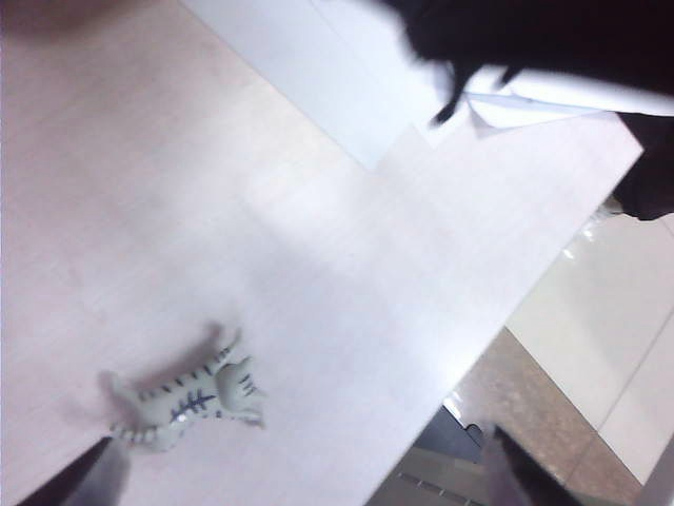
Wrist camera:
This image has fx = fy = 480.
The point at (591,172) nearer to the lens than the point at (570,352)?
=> yes
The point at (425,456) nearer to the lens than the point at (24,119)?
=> no
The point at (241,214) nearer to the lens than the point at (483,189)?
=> yes
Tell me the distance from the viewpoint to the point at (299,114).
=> 0.232 m
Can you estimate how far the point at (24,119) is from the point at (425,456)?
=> 0.719 m
